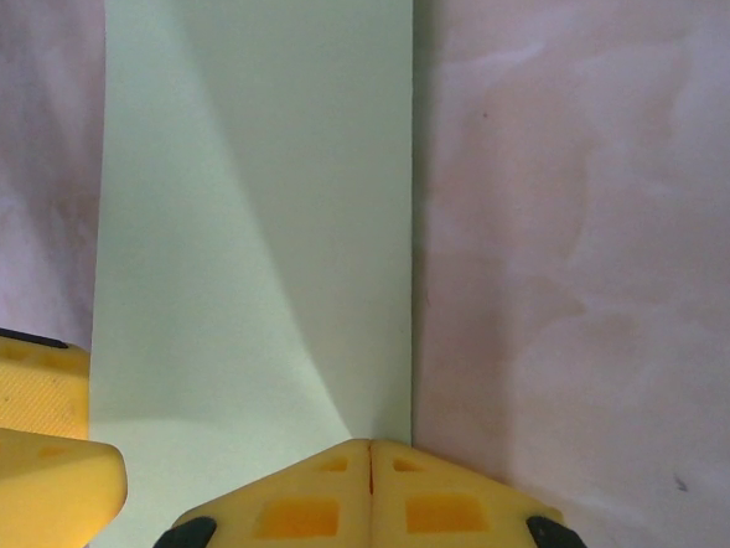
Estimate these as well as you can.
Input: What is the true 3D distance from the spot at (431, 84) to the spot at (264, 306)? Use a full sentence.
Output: The vector from the spot at (431, 84) to the spot at (264, 306) has a length of 5.7 cm.
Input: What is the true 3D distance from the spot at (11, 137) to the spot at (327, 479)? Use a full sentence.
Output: The vector from the spot at (11, 137) to the spot at (327, 479) has a length of 19.0 cm.
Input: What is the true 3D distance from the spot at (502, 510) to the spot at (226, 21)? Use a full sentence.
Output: The vector from the spot at (502, 510) to the spot at (226, 21) has a length of 10.2 cm.
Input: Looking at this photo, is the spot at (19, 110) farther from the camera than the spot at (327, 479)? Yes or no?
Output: Yes
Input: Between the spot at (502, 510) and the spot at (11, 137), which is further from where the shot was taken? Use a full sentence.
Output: Comparing the spot at (11, 137) with the spot at (502, 510), the object at greater depth is the spot at (11, 137).
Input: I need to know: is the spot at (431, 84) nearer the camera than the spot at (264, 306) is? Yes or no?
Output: Yes
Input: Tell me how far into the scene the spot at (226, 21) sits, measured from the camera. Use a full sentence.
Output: From the viewpoint of this photo, the spot at (226, 21) is 10.0 cm away.
